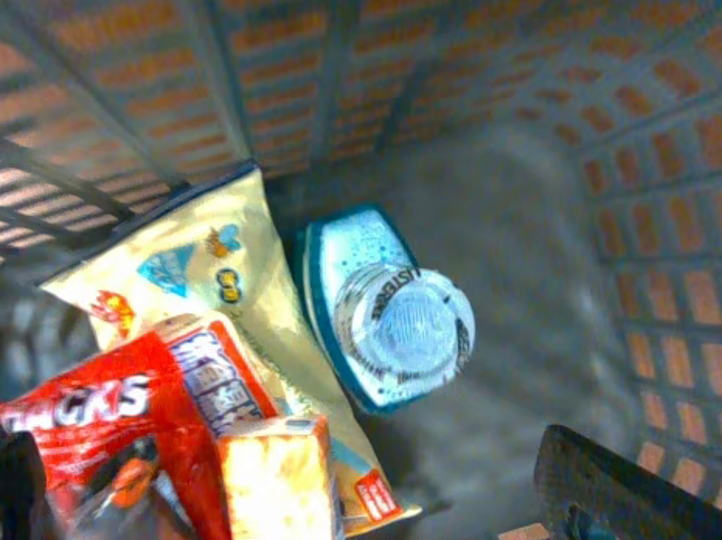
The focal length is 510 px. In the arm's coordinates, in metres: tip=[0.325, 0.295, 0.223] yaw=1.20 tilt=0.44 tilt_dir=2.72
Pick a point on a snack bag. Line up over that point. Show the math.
Snack bag: pixel (196, 263)
Spot straight below the gripper: (283, 339)
Gap right in the picture ≈ -0.043 m
Gap up in the picture ≈ 0.039 m
Picture right, in the arm's axes = (cos(yaw), sin(yaw)) = (cos(1.20), sin(1.20)) = (0.362, 0.932)
Picture up, in the arm's axes = (-sin(yaw), cos(yaw)) = (-0.932, 0.362)
Move = gap right × picture right + gap up × picture up = -0.043 × (0.362, 0.932) + 0.039 × (-0.932, 0.362) = (-0.052, -0.026) m
Goal = tip + move = (0.325, 0.295) + (-0.052, -0.026) = (0.273, 0.269) m
Length of the move = √((-0.052)² + (-0.026)²) = 0.058 m
Lined up before the move (within 0.02 m)? 0.058 ≥ 0.02, so no
